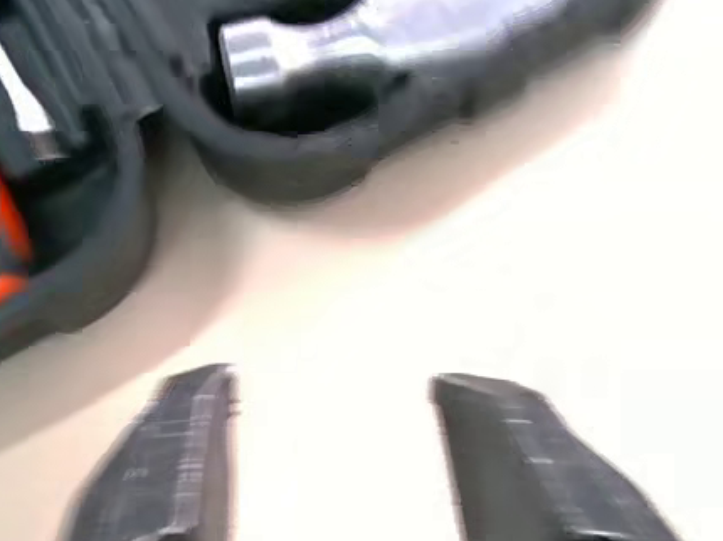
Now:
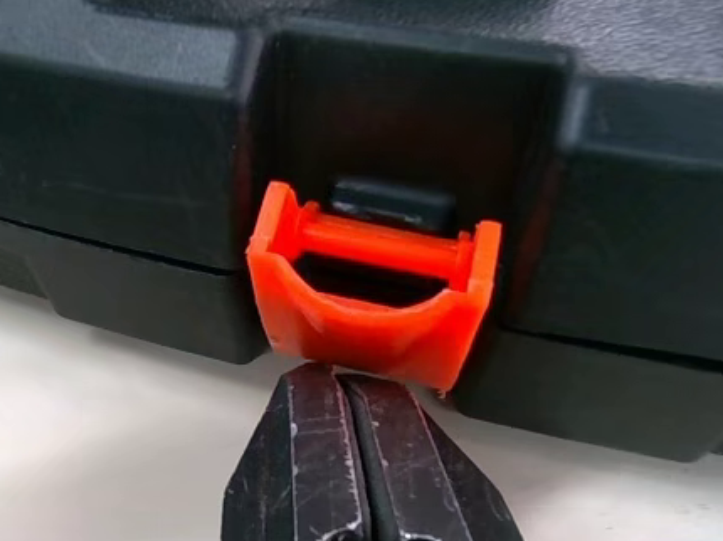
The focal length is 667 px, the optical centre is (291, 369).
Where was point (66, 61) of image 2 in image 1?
out of view
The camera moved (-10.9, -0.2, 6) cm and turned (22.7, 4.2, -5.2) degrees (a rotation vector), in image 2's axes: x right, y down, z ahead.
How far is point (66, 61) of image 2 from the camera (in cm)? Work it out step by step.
Match in image 1: out of view, so can't triangulate
Estimated depth ~ 7.8 cm
